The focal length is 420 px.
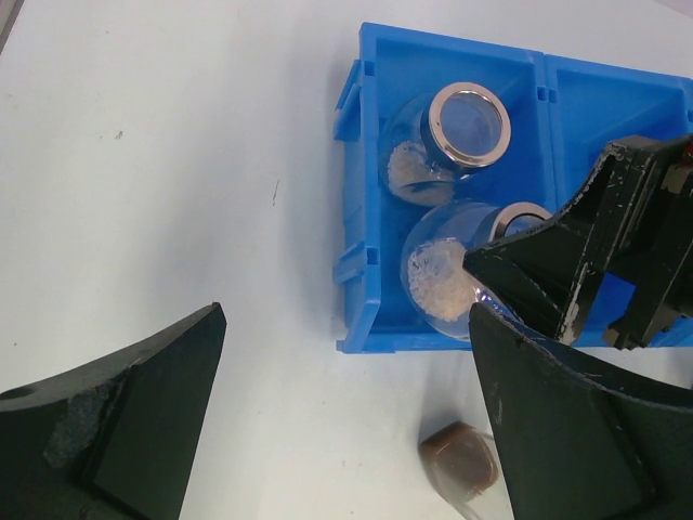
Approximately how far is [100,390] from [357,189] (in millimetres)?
256

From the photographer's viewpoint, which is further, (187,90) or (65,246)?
(187,90)

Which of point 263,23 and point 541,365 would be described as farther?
point 263,23

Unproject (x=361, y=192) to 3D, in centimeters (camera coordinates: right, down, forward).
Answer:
(0.8, -5.1, 30.5)

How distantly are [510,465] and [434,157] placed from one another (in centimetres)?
24.9

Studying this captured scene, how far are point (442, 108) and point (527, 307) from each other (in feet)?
0.55

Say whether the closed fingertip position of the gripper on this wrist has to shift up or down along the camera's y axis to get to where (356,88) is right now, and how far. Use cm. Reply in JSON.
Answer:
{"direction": "up", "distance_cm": 14.4}

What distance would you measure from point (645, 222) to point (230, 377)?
1.002 feet

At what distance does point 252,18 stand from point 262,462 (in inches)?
15.80

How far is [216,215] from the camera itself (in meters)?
0.37

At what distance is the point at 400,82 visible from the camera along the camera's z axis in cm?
34.9

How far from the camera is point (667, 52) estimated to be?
1.719 feet

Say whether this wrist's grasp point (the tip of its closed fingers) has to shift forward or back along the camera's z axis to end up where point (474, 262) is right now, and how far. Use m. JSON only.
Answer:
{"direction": "forward", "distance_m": 0.099}

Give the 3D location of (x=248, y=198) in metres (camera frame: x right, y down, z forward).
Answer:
(-0.090, -0.057, 0.375)

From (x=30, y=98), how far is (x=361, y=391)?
1.214 ft

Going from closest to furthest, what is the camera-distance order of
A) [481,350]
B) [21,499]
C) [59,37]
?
[21,499] → [481,350] → [59,37]

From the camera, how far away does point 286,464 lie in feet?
1.15

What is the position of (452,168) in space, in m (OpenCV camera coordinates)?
(0.077, -0.072, 0.319)

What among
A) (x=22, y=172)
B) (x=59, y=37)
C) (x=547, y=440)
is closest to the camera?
(x=547, y=440)

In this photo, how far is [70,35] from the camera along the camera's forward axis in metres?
0.36

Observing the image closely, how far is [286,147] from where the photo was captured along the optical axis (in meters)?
0.39

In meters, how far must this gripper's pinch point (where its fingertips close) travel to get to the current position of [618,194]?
0.11

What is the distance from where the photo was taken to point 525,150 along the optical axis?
0.34 m

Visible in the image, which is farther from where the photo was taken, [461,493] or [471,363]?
[471,363]

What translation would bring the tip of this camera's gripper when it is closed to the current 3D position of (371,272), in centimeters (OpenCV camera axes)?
(1.6, -1.2, 12.7)

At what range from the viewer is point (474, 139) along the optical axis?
0.32 metres

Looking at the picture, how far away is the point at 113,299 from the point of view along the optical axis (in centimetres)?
33.8
